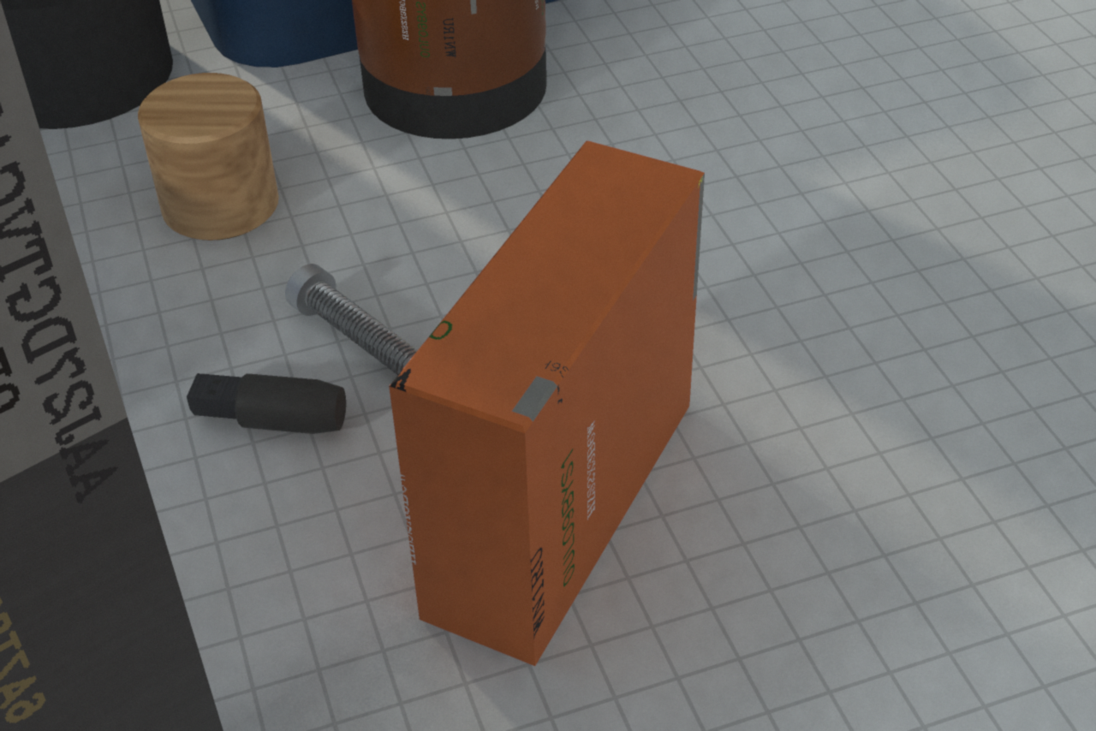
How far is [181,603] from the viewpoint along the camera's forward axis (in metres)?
0.171

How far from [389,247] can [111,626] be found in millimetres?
245

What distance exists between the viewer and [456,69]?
0.422m

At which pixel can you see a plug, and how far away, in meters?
(270,401), 0.345 meters

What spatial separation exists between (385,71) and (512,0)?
43 millimetres

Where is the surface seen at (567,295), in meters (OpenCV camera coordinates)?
(0.004, -0.013, 0.281)

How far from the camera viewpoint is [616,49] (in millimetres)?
471

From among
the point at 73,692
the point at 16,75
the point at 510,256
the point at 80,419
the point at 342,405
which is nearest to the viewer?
the point at 16,75

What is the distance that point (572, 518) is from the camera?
0.973ft

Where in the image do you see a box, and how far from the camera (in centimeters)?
(549, 398), 26.3 centimeters

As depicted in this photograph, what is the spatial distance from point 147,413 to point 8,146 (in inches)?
9.50

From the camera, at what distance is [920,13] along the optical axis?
48.3 centimetres

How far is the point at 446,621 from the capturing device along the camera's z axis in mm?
308

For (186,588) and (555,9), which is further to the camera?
(555,9)

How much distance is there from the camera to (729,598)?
1.037 feet

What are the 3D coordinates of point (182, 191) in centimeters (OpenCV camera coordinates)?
(-9.6, -4.6, 39.4)

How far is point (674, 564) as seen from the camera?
323 millimetres

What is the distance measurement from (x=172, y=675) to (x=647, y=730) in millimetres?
137

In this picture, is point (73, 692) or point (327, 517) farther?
point (327, 517)
